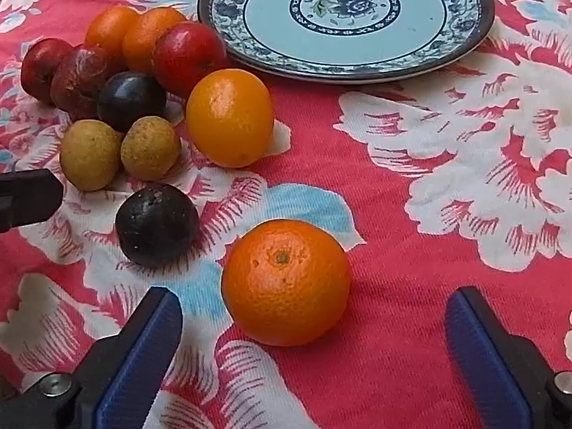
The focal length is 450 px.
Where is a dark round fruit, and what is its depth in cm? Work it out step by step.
Location: (158, 223)
Endpoints: (135, 191), (175, 258)
Span in pixels = sqrt((175 - 135)^2 + (258 - 191)^2) = 78 px
True span ≈ 2.5 cm
Distance = focal length * true span / span in pixels = 450 * 2.5 / 78 = 14.4 cm
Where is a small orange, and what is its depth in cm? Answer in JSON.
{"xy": [141, 37], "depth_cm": 17.6}
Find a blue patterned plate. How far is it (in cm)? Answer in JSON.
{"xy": [349, 7], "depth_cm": 22.1}
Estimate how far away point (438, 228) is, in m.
0.14
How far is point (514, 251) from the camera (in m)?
0.14
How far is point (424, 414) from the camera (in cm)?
10.8
